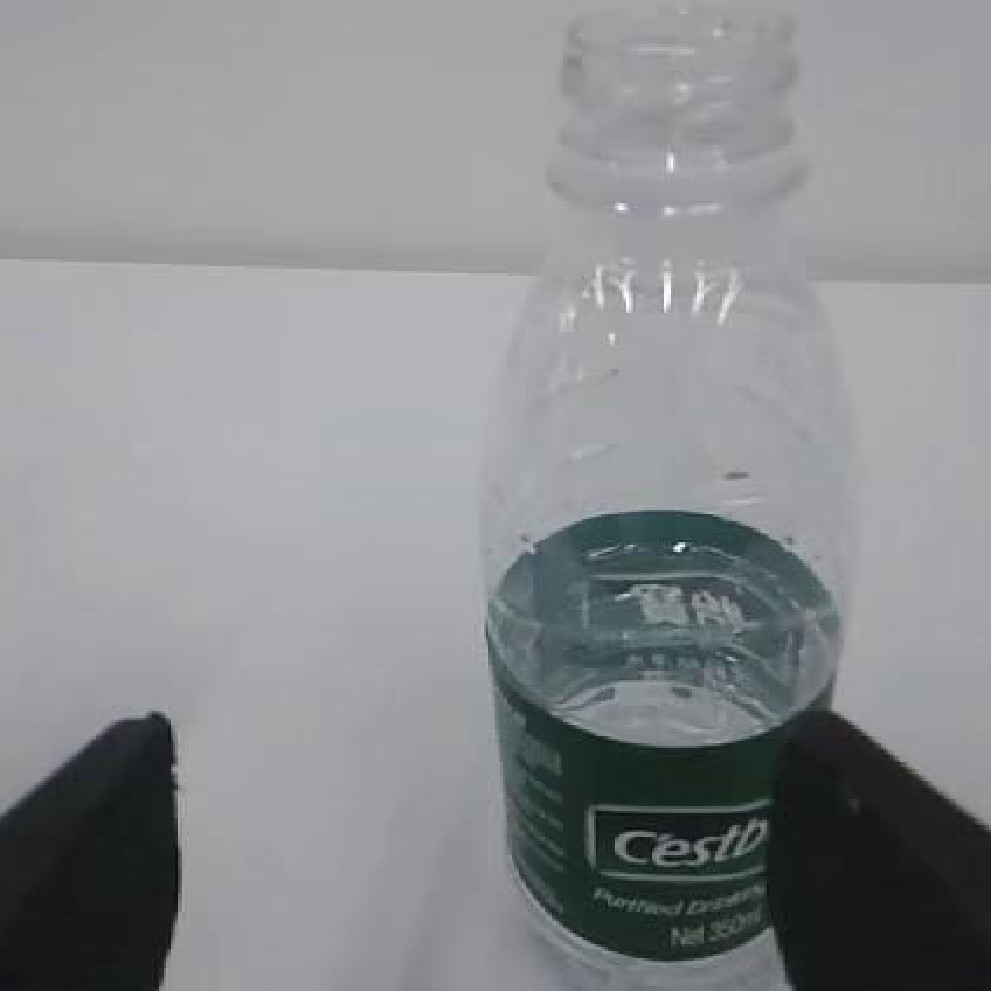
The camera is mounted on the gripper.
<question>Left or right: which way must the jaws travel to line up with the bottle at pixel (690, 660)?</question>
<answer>Right.</answer>
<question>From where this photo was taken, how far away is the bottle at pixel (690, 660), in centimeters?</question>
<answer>16.9cm.</answer>
